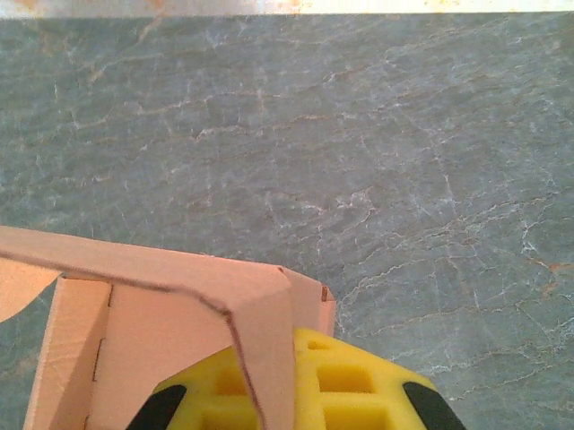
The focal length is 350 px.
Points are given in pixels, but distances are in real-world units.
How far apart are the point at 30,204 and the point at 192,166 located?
13.6 cm

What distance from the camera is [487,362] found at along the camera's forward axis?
215 millimetres

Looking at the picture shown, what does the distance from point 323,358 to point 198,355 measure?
12.3 centimetres

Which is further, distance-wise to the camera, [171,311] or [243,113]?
[243,113]

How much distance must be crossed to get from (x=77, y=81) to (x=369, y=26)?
0.293m

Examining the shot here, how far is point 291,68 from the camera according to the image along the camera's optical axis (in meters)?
0.328

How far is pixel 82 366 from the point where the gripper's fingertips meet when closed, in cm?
14.5

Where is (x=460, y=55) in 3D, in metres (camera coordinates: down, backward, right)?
(-0.146, -0.323, 0.158)

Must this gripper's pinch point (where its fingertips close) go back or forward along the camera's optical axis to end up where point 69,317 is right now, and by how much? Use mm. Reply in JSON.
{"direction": "forward", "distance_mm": 78}

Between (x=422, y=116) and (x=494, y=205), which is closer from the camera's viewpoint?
(x=494, y=205)

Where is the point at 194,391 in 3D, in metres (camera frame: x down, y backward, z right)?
(0.032, -0.062, -0.017)

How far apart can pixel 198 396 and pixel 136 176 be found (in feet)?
0.856

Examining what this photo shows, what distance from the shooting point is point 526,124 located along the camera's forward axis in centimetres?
28.7

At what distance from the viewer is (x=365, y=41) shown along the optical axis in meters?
0.337

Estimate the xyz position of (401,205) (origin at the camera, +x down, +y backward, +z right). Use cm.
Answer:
(-0.5, -26.3, 8.3)

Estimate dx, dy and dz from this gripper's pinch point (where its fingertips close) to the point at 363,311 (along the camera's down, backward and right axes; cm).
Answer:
(3.1, -13.9, 4.8)

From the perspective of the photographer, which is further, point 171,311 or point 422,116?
point 422,116

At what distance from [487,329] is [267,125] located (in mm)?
223

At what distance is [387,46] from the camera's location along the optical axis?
1.092 ft

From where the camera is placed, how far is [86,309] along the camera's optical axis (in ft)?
0.579

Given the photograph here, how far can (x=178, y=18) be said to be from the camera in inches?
14.52

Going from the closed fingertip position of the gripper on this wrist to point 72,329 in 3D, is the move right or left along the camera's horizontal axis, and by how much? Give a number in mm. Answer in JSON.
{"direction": "left", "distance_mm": 110}

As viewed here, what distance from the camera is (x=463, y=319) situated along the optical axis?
22.6cm

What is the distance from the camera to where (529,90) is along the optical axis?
0.301 meters

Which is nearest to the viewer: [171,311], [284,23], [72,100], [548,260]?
[171,311]

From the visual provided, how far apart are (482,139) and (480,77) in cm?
6.8

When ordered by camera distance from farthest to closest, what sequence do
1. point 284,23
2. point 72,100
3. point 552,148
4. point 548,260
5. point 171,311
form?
1. point 284,23
2. point 72,100
3. point 552,148
4. point 548,260
5. point 171,311
